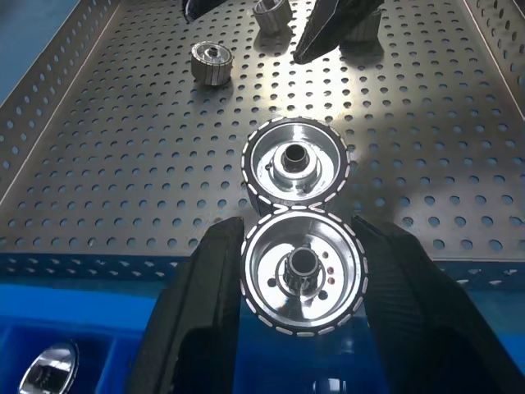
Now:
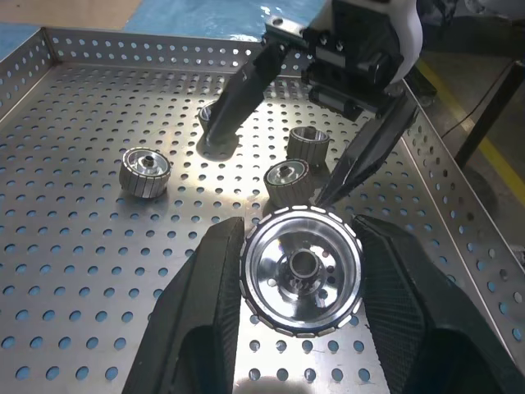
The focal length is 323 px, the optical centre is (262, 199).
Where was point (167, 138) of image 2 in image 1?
[228, 38]
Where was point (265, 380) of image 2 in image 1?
hidden
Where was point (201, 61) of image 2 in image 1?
out of view
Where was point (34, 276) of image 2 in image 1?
[138, 147]
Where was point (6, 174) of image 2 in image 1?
[106, 82]
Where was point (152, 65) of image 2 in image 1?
out of view
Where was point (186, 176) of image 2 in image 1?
[247, 66]
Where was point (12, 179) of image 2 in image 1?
[112, 85]
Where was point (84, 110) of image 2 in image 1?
[156, 26]
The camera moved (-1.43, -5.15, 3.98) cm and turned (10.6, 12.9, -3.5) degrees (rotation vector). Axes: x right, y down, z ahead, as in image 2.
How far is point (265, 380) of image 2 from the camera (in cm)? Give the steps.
Match in image 1: hidden, so can't triangulate
Estimated depth ≈ 16.6 cm
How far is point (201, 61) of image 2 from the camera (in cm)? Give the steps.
Match in image 1: out of view, so can't triangulate
Estimated depth ≈ 38.5 cm
